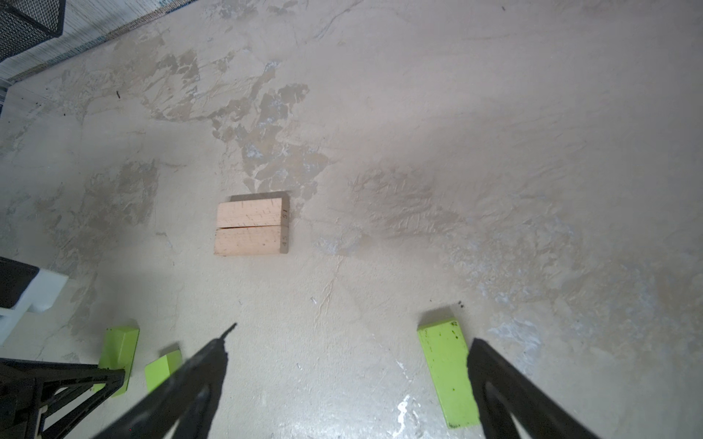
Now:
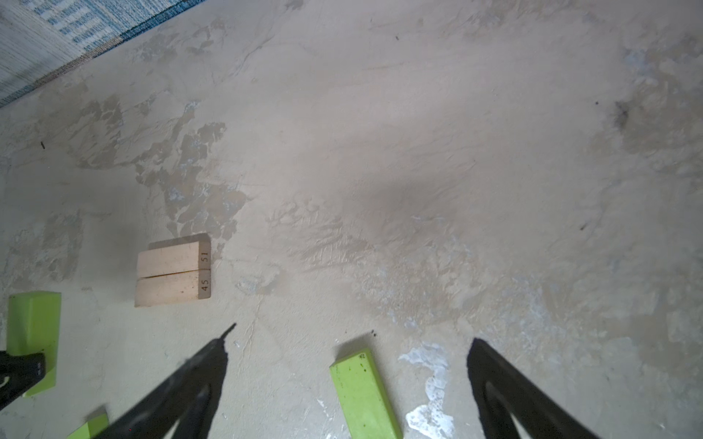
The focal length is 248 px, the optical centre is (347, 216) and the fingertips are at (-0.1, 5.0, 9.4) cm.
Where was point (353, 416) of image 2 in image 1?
[442, 379]
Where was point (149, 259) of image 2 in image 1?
[229, 210]
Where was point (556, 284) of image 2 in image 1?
[672, 276]
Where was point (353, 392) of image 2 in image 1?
[442, 356]
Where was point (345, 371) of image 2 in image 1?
[434, 336]
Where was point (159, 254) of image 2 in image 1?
[239, 206]
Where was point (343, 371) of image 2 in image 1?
[432, 336]
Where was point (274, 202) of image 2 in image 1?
[358, 167]
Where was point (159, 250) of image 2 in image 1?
[239, 202]
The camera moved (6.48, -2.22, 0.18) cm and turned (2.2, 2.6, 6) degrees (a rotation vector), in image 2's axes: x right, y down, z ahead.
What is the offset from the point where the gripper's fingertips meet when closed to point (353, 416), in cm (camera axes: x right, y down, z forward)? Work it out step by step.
Same point in image 1: (442, 379)
Lens distortion: small
Corrected for the turn = (442, 379) rotated by (-2.2, -2.6, -6) degrees = (449, 379)
Disparity in x = 449 − 353 = 96 px
Pixels from centre = 449 − 347 = 102 px
Depth = (focal length × move right − pixels from centre × move ahead) / disparity = (248 × 6.48 − 102 × 0.18) / 96 = (1607.04 − 18.36) / 96 = 1588.68 / 96 = 16.5 cm
Right of the camera ≈ 0.4 cm
Down from the camera ≈ 12.4 cm
Offset = (right, down, depth) − fingertips = (0.4, 12.4, 16.5) − (-0.1, 5.0, 9.4) = (0.5, 7.4, 7.1) cm
Would closing now pinch that exact spot? no
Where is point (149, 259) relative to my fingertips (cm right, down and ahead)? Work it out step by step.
Same point in image 1: (229, 210)
Lens distortion: small
Corrected for the turn = (229, 210) rotated by (-2.2, -2.6, -6) degrees = (215, 233)
Disparity in x = 215 − 149 = 66 px
Pixels from centre = 215 − 347 = -132 px
Depth = (focal length × move right − pixels from centre × move ahead) / disparity = (248 × 6.48 − (-132) × 0.18) / 66 = (1607.04 − (-23.76)) / 66 = 1630.8 / 66 = 24.7 cm
Right of the camera ≈ -19.8 cm
Down from the camera ≈ 4.0 cm
Offset = (right, down, depth) − fingertips = (-19.8, 4.0, 24.7) − (-0.1, 5.0, 9.4) = (-19.7, -1.0, 15.3) cm
Would closing now pinch that exact spot? no
